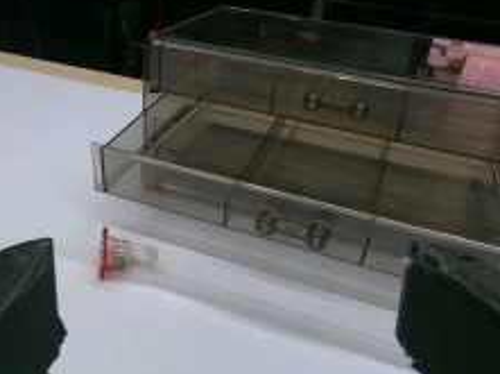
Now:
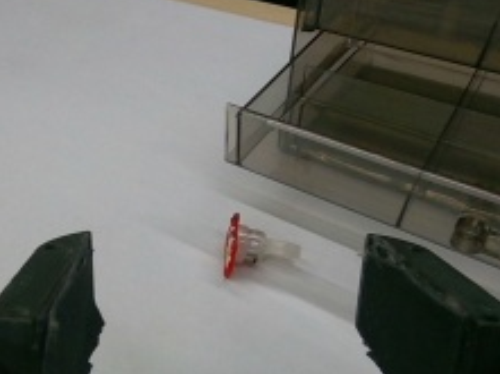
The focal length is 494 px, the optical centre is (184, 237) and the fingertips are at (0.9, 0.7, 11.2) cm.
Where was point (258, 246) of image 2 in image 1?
[124, 252]
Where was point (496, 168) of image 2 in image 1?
[296, 185]
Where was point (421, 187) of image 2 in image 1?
[236, 193]
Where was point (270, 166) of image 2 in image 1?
[129, 190]
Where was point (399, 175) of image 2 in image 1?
[220, 187]
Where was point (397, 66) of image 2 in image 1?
[233, 123]
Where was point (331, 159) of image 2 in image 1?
[179, 189]
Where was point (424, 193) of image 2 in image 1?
[236, 197]
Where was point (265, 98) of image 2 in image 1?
[124, 139]
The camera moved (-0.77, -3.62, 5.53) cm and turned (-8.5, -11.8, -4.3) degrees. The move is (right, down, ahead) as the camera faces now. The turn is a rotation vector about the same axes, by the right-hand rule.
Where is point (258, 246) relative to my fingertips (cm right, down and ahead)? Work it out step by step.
In image 1: (124, 252)
Lens distortion: small
Without the rotation = (124, 252) rotated by (8.5, 11.8, 4.3) degrees = (228, 178)
Disparity in y = 178 - 246 = -68 px
Pixels from centre = 178 - 237 = -59 px
Depth = (focal length * move down - pixels from centre * move ahead) / disparity = (494 * (-3.62) - (-59) * 5.53) / (-68) = (-1788.28 - (-326.27)) / (-68) = -1462.01 / (-68) = 21.5 cm
Right of the camera = (x - centre x) * depth / focal length = (258 - 184) * 21.5 / 494 = 3.2 cm
Down from the camera = (y - centre y) * depth / focal length = (246 - 237) * 21.5 / 494 = 0.4 cm
From the fingertips = (right, down, depth) - fingertips = (3.2, 0.4, 21.5) - (0.9, 0.7, 11.2) = (2.3, -0.3, 10.3) cm
If I closed now, would that point be between the fingertips? no
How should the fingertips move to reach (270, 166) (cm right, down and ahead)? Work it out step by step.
In image 1: (129, 190)
Lens distortion: small
Without the rotation = (129, 190) rotated by (8.5, 11.8, 4.3) degrees = (238, 114)
Disparity in y = 114 - 166 = -52 px
Pixels from centre = 114 - 237 = -123 px
Depth = (focal length * move down - pixels from centre * move ahead) / disparity = (494 * (-3.62) - (-123) * 5.53) / (-52) = (-1788.28 - (-680.19)) / (-52) = -1108.09 / (-52) = 21.3 cm
Right of the camera = (x - centre x) * depth / focal length = (270 - 184) * 21.3 / 494 = 3.7 cm
Down from the camera = (y - centre y) * depth / focal length = (166 - 237) * 21.3 / 494 = -3.1 cm
From the fingertips = (right, down, depth) - fingertips = (3.7, -3.1, 21.3) - (0.9, 0.7, 11.2) = (2.8, -3.8, 10.1) cm
If I closed now, would that point be between the fingertips? no
